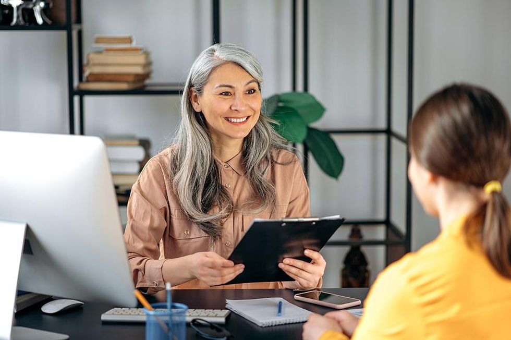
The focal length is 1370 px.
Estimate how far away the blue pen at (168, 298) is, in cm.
237.5
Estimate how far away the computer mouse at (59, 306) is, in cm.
276.7
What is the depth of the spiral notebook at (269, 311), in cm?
274.0
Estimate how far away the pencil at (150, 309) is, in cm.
243.8
